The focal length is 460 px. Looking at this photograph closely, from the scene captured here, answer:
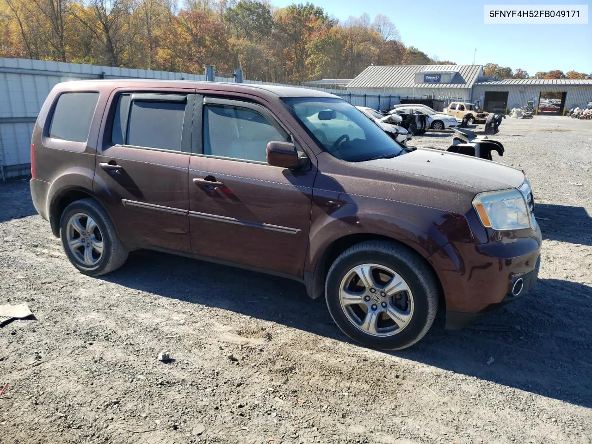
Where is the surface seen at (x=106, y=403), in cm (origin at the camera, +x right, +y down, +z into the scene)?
(-118, 113, 285)

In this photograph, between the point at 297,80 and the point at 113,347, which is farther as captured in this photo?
the point at 297,80

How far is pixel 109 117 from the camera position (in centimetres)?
452

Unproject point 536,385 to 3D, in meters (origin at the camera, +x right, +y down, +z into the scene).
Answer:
(1.62, 1.11, 3.09)

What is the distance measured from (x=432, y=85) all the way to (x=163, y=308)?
54591mm

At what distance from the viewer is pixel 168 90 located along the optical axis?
427 centimetres

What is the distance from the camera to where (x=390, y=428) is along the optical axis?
2680 mm

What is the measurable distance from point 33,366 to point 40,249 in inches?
114

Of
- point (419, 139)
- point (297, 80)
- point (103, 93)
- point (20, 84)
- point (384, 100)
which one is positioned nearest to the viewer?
point (103, 93)

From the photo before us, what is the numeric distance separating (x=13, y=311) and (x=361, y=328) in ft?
9.99

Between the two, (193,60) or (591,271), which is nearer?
(591,271)

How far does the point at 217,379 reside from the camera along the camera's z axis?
312 cm

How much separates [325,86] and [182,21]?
1921 cm

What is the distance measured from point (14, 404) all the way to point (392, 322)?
261 centimetres

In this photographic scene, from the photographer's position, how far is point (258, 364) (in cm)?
331

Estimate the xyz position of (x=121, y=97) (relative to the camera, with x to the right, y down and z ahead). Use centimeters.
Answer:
(-172, -123, 452)

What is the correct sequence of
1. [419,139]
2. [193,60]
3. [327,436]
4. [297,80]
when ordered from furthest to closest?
[297,80] → [193,60] → [419,139] → [327,436]

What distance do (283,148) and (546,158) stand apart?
1468 centimetres

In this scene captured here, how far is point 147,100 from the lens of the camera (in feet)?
14.4

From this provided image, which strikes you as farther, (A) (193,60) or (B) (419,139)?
(A) (193,60)

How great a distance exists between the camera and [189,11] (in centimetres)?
5819

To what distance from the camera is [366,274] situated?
3412mm

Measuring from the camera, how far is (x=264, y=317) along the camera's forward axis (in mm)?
4055
